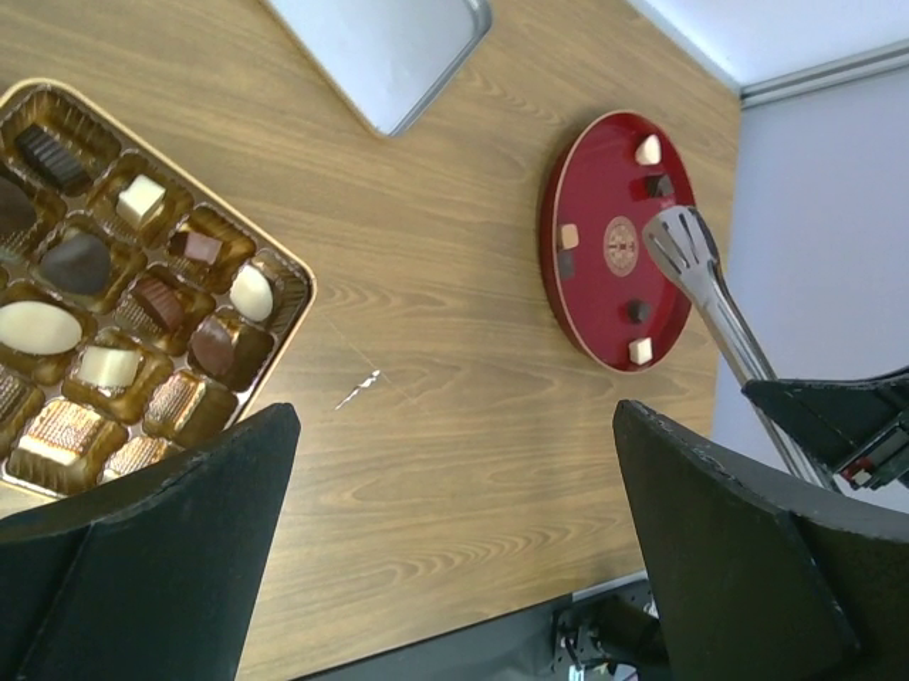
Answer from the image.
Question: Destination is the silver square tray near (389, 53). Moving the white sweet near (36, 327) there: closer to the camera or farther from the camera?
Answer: farther

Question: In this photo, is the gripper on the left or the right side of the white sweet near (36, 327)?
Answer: right

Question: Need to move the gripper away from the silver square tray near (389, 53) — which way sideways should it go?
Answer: right

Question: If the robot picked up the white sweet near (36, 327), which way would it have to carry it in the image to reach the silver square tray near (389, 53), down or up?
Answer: up

